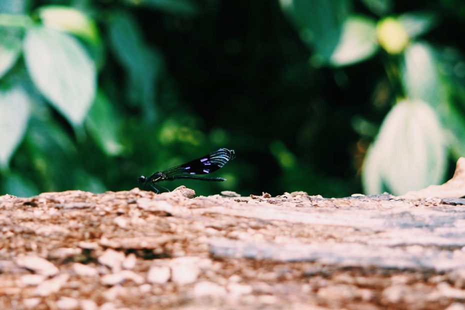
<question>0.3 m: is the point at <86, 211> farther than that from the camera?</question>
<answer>No.</answer>
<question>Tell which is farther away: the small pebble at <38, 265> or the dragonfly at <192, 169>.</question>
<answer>The dragonfly.</answer>
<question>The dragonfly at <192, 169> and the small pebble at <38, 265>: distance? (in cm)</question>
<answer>6.8 cm.</answer>
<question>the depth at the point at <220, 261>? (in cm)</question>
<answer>18.9 cm.</answer>
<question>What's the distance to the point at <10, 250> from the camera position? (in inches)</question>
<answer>7.7 in.</answer>
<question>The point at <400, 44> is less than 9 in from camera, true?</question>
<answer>No.</answer>
